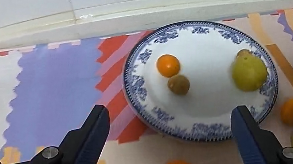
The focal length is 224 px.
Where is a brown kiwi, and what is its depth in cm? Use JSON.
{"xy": [178, 85], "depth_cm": 28.3}
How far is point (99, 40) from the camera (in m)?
0.370
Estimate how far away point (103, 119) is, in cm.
10.6
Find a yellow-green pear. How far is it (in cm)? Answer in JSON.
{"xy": [249, 72], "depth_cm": 27.0}
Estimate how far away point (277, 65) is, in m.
0.328
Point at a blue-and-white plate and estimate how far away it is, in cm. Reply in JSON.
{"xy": [202, 128], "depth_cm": 25.0}
